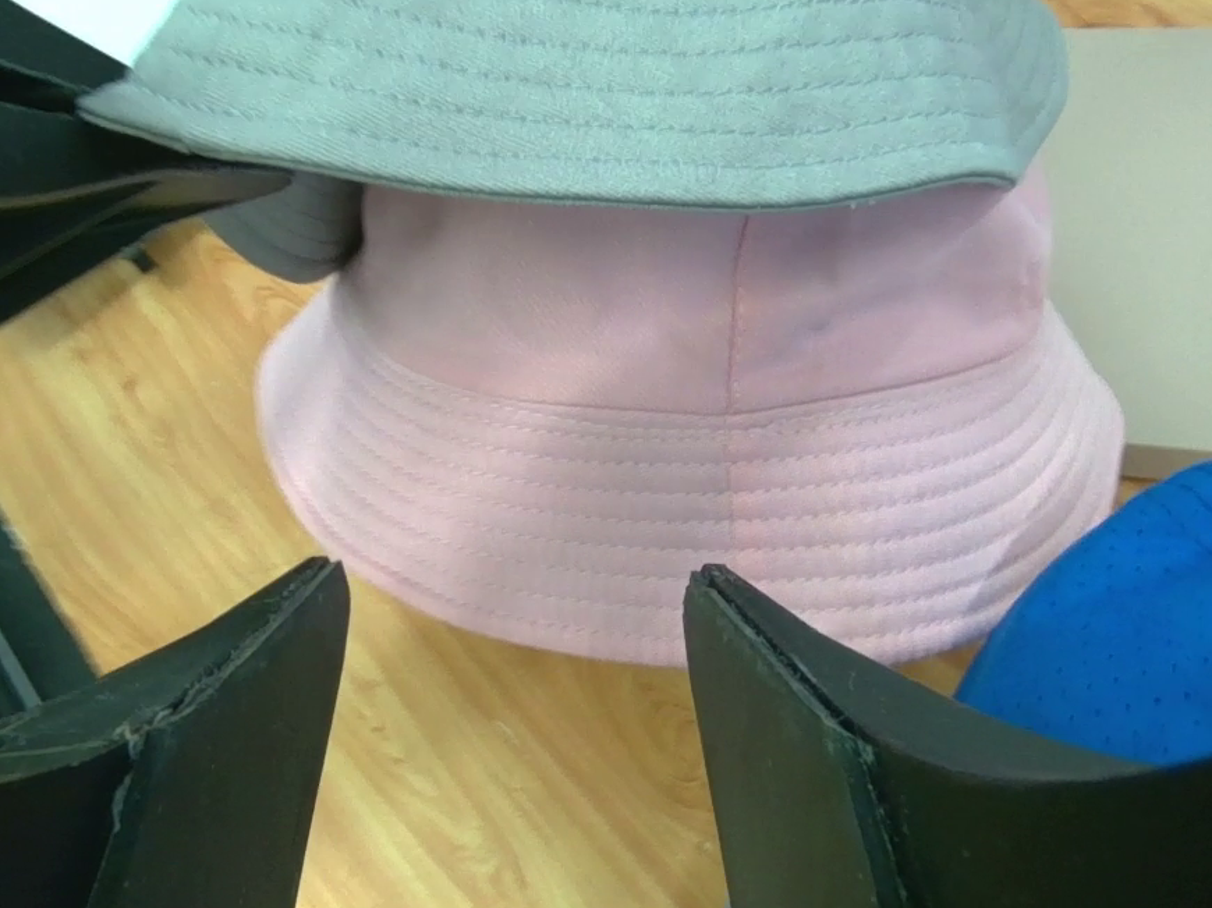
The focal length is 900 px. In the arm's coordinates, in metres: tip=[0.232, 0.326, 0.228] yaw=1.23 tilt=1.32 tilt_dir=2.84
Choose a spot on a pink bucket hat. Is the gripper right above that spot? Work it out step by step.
Pink bucket hat: at (701, 464)
Going straight down, the gripper lands at: (606, 763)
Offset right in the image ≈ 0.036 m
Offset up in the image ≈ 0.041 m
Image right, in the arm's axes = (cos(yaw), sin(yaw)) = (cos(1.23), sin(1.23)) = (0.334, 0.942)
Image up, in the arm's axes = (-sin(yaw), cos(yaw)) = (-0.942, 0.334)
Move = offset right * image right + offset up * image up = 0.036 * (0.334, 0.942) + 0.041 * (-0.942, 0.334) = (-0.027, 0.048) m
Target = tip + move = (0.232, 0.326) + (-0.027, 0.048) = (0.205, 0.374) m
Distance to move = sqrt((-0.027)^2 + 0.048^2) = 0.055 m
Lined up (within 0.02 m)? 0.055 >= 0.02, so no
